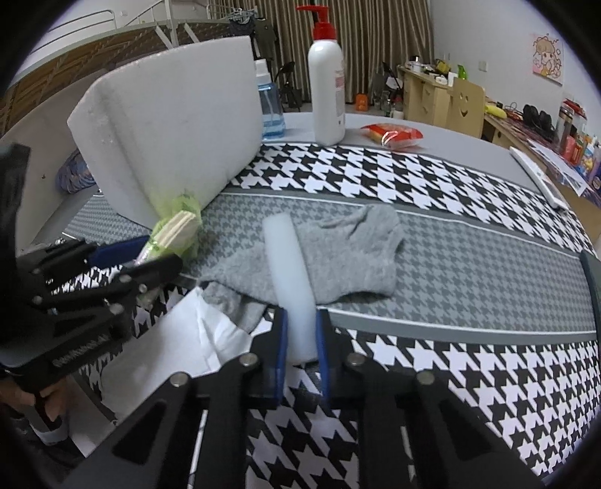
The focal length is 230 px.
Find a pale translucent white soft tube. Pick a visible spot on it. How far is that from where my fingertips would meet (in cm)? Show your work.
Where the fingertips would meet: at (303, 319), depth ≈ 12.9 cm
Pale translucent white soft tube: at (282, 248), depth ≈ 15.1 cm
Forward = object depth − fingertip depth = 15.1 − 12.9 = 2.2 cm
Right of the fingertips ≈ -1.3 cm
Down from the fingertips ≈ -4.1 cm
Distance = √(forward² + right² + down²) = √(2.2² + (-1.3)² + (-4.1)²) = 4.8 cm
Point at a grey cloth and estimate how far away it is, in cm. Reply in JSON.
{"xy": [347, 253], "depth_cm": 15.1}
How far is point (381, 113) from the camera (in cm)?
254.8
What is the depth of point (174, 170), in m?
0.17
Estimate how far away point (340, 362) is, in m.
0.08
